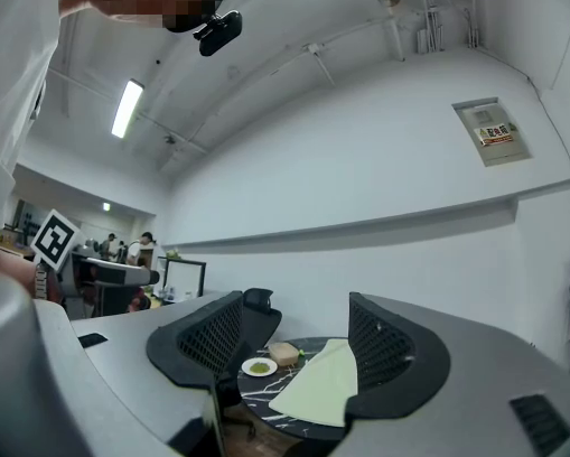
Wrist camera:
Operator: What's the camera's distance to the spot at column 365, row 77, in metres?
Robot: I'd estimate 1.18 m.
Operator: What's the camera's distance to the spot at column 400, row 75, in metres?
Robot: I'd estimate 0.97 m.
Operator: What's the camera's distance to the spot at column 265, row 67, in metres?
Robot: I'd estimate 1.44 m.
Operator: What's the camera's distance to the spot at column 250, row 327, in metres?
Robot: I'd estimate 1.13 m.
